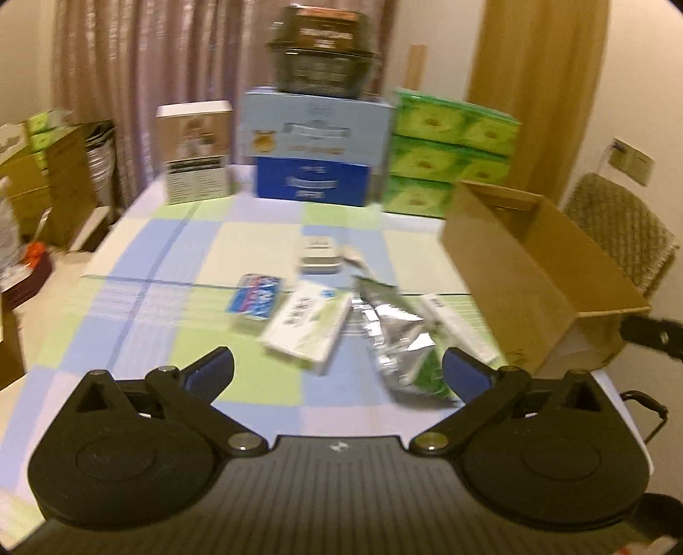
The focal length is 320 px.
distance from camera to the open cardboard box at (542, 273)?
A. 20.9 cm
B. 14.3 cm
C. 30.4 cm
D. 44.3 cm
C.
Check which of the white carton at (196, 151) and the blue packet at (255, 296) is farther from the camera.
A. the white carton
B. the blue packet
A.
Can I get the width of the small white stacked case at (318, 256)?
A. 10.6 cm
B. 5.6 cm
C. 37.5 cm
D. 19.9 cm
B.
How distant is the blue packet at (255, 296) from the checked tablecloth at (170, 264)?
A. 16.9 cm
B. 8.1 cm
A.
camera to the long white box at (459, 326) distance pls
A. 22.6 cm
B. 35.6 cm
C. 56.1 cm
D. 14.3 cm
B.
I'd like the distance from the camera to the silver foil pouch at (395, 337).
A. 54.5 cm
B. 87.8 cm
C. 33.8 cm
C.
